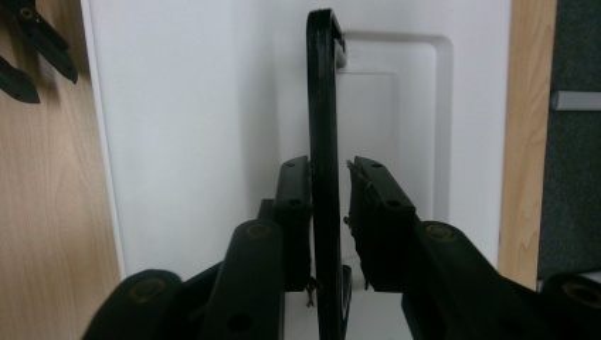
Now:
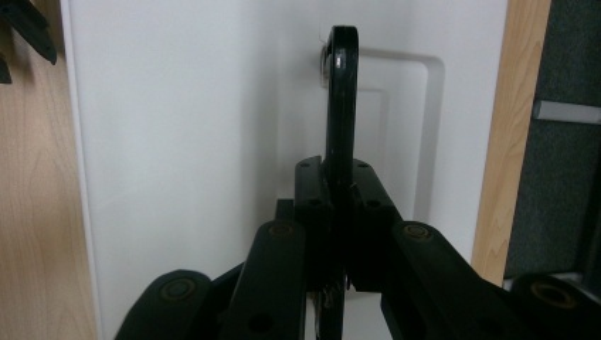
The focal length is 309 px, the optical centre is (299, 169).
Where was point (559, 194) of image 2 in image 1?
[588, 187]
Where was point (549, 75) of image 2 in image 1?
[564, 65]
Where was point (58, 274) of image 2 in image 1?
[86, 287]
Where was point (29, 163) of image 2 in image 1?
[54, 180]
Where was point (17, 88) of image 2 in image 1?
[43, 108]
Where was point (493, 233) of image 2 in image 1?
[521, 225]
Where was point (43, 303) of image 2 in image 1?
[72, 317]
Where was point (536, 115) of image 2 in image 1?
[555, 106]
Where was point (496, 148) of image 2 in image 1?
[515, 136]
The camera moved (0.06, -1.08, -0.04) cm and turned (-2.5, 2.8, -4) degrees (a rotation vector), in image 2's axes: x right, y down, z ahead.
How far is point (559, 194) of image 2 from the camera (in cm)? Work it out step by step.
In image 1: (588, 187)
Lens distortion: small
Without the rotation = (588, 187) rotated by (2.5, -2.8, 4) degrees = (559, 192)
Shift in y = 192 - 194 = -2 px, too small to triangulate
Depth ~ 128.3 cm
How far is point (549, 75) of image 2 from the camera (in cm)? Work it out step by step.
In image 1: (564, 65)
Lens distortion: small
Without the rotation = (564, 65) rotated by (2.5, -2.8, 4) degrees = (549, 72)
Shift in y = 72 - 75 = -3 px, too small to triangulate
Depth ~ 113.9 cm
